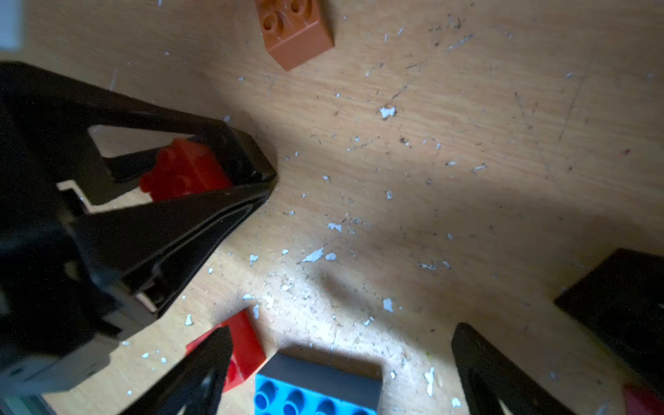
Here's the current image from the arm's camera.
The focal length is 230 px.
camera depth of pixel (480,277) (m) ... 0.105
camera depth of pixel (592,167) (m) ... 0.093
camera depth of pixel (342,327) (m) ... 0.125
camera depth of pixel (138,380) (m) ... 0.177
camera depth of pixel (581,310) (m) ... 0.086
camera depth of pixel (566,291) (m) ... 0.095
